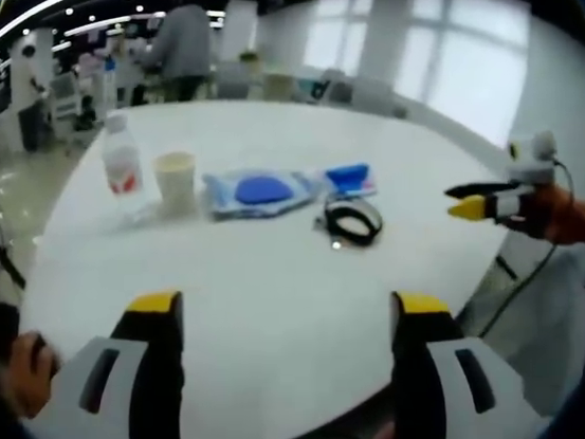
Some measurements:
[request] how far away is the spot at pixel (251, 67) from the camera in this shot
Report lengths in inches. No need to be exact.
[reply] 106 inches
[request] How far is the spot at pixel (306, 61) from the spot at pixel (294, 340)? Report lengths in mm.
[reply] 4883 millimeters
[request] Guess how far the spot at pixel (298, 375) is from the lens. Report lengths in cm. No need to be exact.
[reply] 19 centimeters
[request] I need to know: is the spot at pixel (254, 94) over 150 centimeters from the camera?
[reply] Yes
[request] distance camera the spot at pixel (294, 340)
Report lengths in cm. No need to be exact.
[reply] 23 centimeters
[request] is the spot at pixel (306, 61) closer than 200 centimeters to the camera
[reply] No
